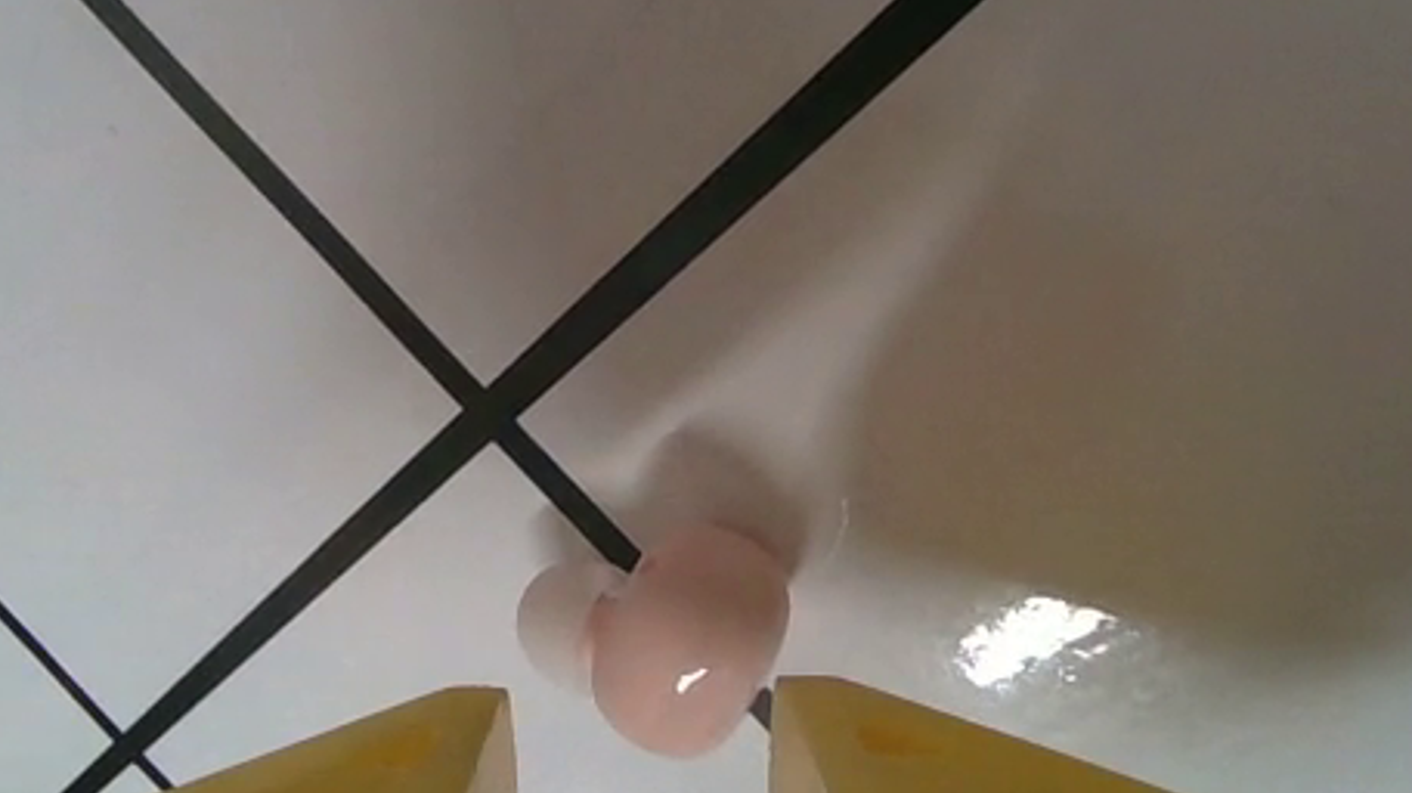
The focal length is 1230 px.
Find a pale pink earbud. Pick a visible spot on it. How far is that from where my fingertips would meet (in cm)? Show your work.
Where the fingertips would meet: at (642, 743), depth ~ 9.3 cm
Pale pink earbud: at (673, 642), depth ~ 10.0 cm
Ahead = object depth - fingertip depth = 10.0 - 9.3 = 0.7 cm
Right of the fingertips ~ 0.3 cm
Down from the fingertips ~ -0.6 cm
Straight-line distance = sqrt(ahead**2 + right**2 + down**2) = sqrt(0.7**2 + 0.3**2 + (-0.6)**2) = 1.0 cm
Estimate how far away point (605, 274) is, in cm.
10.1
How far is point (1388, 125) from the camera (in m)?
0.071
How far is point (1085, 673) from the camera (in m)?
0.096
